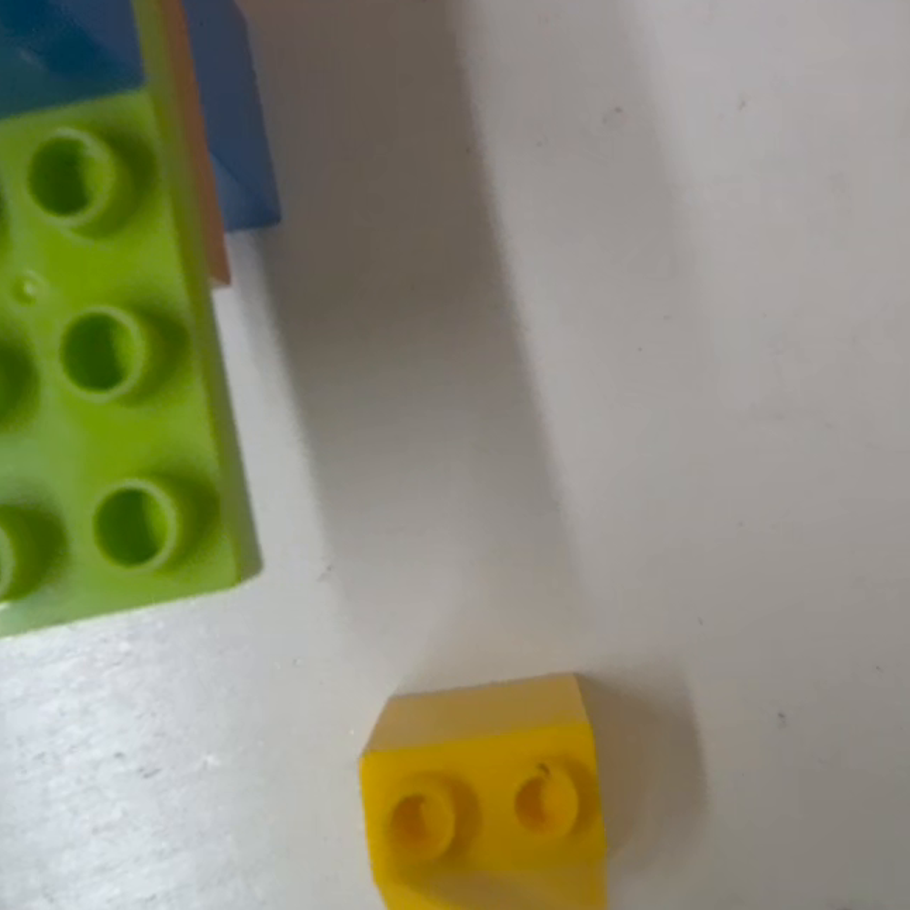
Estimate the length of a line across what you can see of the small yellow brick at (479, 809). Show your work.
Physical span: about 3.2 cm
Endpoints: (365, 824), (603, 793)
Apparent span = sqrt((603 - 365)^2 + (824 - 793)^2) = 240 px
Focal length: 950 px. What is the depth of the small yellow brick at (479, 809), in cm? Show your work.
Depth = focal length * physical span / apparent span = 950 * 3.2 / 240 = 12.7 cm
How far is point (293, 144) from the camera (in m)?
0.153
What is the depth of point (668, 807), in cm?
15.9
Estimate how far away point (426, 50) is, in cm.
15.3
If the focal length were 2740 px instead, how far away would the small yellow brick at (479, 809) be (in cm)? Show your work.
Depth = focal length * physical span / apparent span = 2740 * 3.2 / 240 = 36.5 cm
